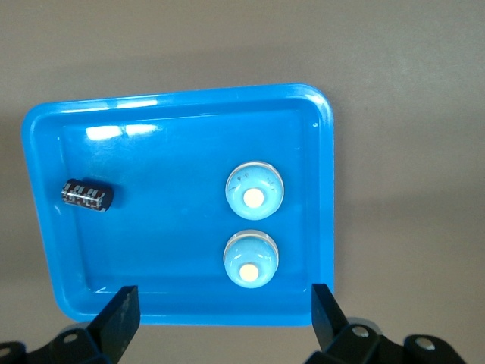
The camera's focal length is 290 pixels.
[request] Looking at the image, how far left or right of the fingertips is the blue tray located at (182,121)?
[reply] 56 mm left
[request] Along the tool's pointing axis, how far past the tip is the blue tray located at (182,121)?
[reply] 176 mm
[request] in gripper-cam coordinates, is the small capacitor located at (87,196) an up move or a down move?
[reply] up
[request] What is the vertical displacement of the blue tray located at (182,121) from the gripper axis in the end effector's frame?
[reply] 108 mm up
